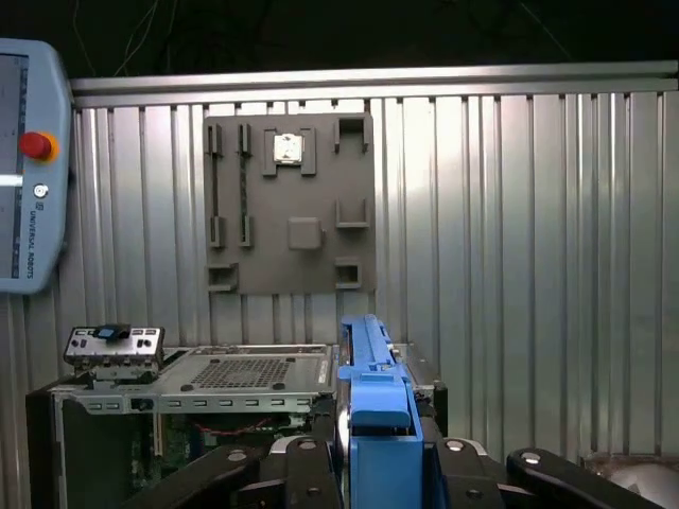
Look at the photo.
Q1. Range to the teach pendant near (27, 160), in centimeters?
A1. 47.8 cm

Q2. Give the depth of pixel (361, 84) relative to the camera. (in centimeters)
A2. 51.0 cm

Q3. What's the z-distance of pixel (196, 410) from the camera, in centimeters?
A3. 35.1 cm

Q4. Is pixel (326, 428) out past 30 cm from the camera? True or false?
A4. false

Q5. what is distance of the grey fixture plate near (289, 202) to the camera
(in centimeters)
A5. 50.8 cm

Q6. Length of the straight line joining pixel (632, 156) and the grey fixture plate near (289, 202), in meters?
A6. 0.424 m

